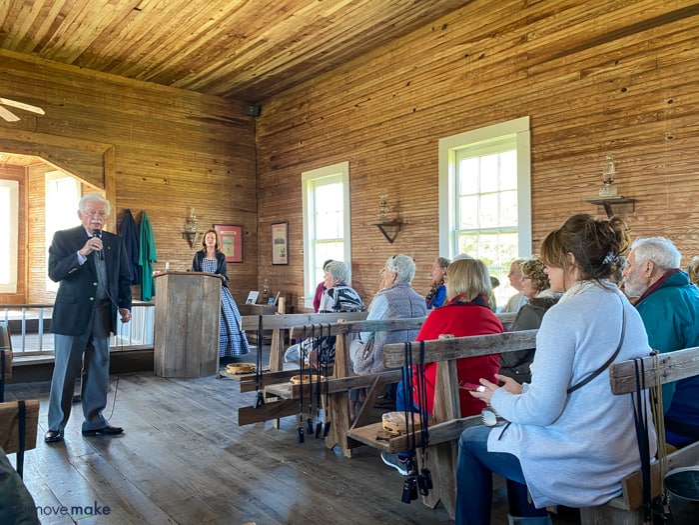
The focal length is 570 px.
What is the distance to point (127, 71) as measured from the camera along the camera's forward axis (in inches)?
296

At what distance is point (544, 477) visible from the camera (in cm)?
167

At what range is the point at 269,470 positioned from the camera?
125 inches

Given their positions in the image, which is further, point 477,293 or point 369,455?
point 369,455

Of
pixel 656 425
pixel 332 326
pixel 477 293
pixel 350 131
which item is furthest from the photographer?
pixel 350 131

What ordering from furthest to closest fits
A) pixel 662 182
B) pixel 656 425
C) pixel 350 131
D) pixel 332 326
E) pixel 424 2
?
pixel 350 131 > pixel 424 2 > pixel 662 182 > pixel 332 326 > pixel 656 425

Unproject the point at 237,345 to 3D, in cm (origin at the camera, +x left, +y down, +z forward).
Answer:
(134, 99, 683)

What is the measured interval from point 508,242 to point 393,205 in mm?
1557

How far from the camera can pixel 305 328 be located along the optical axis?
10.9ft

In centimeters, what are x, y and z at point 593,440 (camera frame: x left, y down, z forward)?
(-70, 51, 164)

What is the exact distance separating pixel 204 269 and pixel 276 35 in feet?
9.19

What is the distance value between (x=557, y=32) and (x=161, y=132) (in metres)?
5.42

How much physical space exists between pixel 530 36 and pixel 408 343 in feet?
13.1

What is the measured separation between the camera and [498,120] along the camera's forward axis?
547 cm

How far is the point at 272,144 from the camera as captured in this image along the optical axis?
8.65 m

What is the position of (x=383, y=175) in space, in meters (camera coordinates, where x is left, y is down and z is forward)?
(-0.41, -1.02, 6.75)

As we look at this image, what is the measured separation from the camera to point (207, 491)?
2.88 metres

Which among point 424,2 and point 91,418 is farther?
point 424,2

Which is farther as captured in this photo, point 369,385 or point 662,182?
point 662,182

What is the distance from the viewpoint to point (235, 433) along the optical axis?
12.8 feet

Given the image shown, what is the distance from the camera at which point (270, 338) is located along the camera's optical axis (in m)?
8.01

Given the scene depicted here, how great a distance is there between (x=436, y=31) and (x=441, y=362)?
456cm

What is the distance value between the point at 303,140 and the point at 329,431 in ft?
17.3
